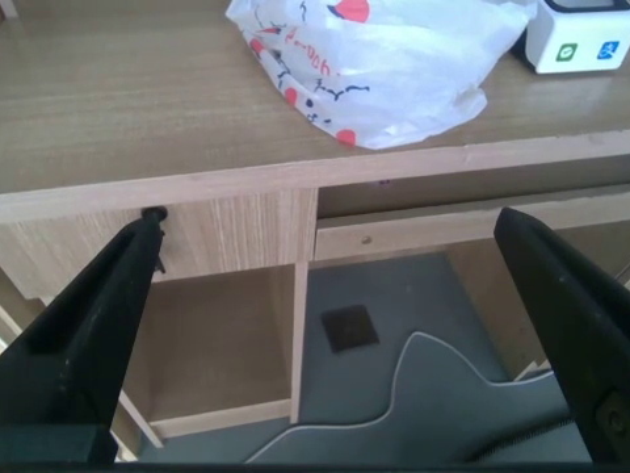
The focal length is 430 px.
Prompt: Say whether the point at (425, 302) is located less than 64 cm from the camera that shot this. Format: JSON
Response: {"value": false}

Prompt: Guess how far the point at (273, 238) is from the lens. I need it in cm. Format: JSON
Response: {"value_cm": 42.6}

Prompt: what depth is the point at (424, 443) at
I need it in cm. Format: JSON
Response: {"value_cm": 88.7}

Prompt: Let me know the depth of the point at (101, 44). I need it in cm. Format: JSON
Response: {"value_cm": 46.1}

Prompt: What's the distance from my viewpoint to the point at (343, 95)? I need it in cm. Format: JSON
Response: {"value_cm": 33.1}

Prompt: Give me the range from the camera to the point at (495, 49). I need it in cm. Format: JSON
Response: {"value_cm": 37.6}

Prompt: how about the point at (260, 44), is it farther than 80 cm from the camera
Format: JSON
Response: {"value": false}

